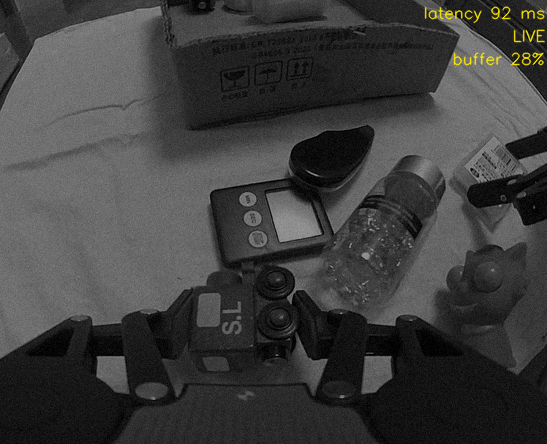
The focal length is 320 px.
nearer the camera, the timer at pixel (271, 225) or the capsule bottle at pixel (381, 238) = capsule bottle
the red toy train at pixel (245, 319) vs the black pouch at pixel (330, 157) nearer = red toy train
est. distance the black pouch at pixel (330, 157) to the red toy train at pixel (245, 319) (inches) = 4.8
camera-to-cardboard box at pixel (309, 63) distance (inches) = 8.1
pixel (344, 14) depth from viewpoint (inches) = 13.0
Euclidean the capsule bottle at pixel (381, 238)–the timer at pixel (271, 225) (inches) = 2.6
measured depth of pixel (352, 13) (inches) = 13.1
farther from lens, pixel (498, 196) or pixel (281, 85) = pixel (281, 85)
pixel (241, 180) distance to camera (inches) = 8.3
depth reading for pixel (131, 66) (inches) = 10.6
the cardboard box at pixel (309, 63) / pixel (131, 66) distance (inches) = 7.3
